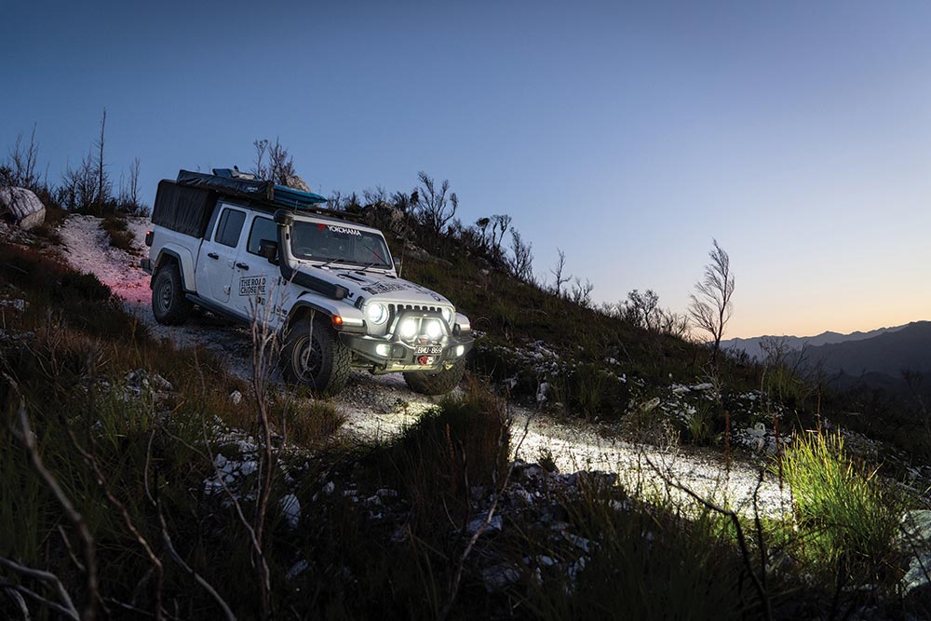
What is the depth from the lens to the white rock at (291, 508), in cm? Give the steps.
Edge pixels: (289, 494), (294, 528)
Physical size across the view ≈ 18.0 cm
Size in the image = √((294 - 289)² + (528 - 494)²) = 34 px
Focal length ≈ 530 px
Distance = focal length · physical size / size in the image = 530 · 18.0 / 34 = 280.6 cm
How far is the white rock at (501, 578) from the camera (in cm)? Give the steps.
Edge pixels: (483, 583), (519, 570)
Physical size across the view ≈ 16.2 cm
Size in the image = √((519 - 483)² + (583 - 570)²) = 38 px
Distance = focal length · physical size / size in the image = 530 · 16.2 / 38 = 225.9 cm
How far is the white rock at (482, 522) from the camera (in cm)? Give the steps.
Edge pixels: (467, 526), (502, 522)
Physical size across the view ≈ 18.2 cm
Size in the image = √((502 - 467)² + (526 - 522)²) = 35 px
Distance = focal length · physical size / size in the image = 530 · 18.2 / 35 = 275.6 cm
